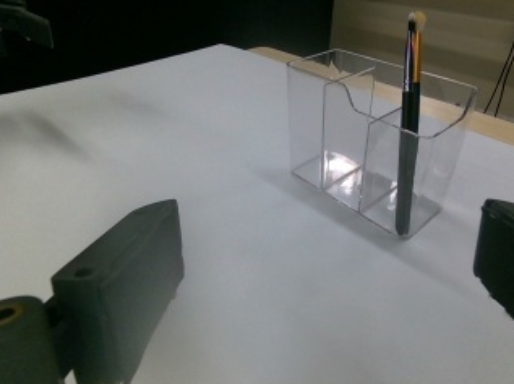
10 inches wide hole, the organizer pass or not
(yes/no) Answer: yes
